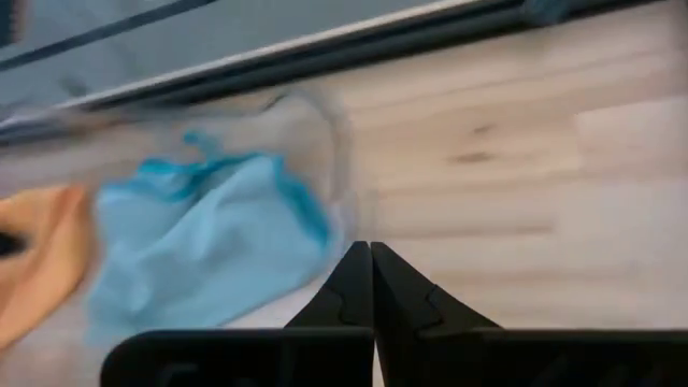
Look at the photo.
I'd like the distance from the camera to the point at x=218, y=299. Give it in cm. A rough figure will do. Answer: 26 cm.
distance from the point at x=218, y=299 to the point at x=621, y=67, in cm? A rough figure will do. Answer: 31 cm.
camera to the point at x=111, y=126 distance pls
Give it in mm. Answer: 350 mm.
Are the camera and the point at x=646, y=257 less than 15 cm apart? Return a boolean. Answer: False
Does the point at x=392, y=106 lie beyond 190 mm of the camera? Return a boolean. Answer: True
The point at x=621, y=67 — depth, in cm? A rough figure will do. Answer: 21 cm.
